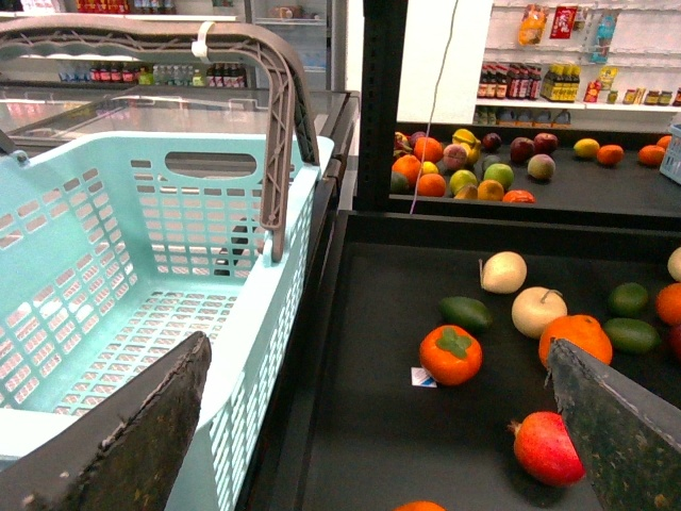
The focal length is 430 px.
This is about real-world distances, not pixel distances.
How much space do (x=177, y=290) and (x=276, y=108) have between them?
345 millimetres

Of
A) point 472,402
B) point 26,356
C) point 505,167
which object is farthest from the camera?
point 505,167

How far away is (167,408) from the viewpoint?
0.080 meters

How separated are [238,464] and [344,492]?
24.9cm

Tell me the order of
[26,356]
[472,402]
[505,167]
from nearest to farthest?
[26,356]
[472,402]
[505,167]

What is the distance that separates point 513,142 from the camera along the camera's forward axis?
1.429 metres

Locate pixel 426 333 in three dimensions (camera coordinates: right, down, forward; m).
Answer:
(0.142, 0.120, 0.700)

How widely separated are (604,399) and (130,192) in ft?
1.675

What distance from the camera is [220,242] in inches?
20.10

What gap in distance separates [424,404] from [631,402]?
540 millimetres

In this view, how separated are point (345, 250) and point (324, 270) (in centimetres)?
17.4

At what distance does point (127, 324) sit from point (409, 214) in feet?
1.996

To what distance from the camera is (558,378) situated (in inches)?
3.82

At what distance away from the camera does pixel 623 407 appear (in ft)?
0.250

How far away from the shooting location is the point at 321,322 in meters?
0.606

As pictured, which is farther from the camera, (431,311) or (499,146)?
(499,146)

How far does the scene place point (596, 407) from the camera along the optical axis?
84 mm

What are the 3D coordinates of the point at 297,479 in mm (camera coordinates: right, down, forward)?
(-41, 211, 407)

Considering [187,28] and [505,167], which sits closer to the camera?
[187,28]

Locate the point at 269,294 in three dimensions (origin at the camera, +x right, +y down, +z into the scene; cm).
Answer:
(-3.7, 1.7, 22.2)

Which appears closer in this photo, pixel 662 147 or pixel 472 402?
pixel 472 402

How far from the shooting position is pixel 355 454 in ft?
1.702

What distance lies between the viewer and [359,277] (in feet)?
2.732
